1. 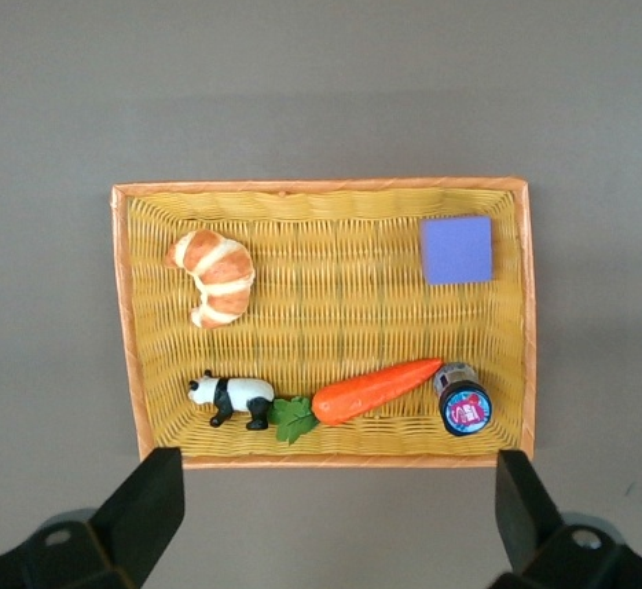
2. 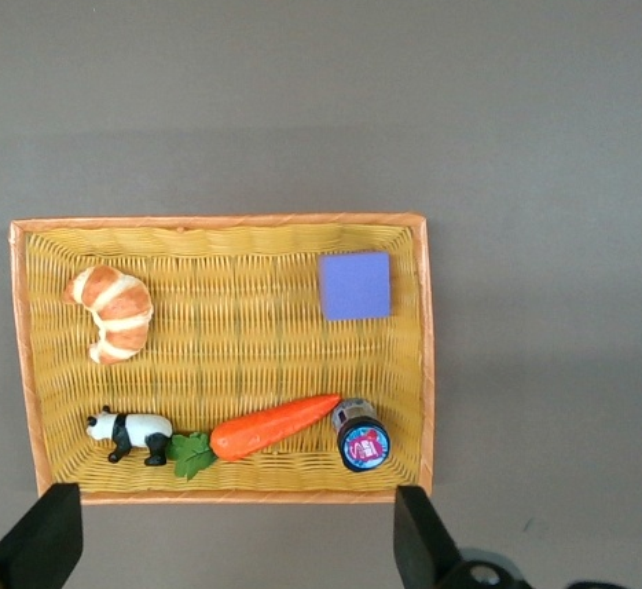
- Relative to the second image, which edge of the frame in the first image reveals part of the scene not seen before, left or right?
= left
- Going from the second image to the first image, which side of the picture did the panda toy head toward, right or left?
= right
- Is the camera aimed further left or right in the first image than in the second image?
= left
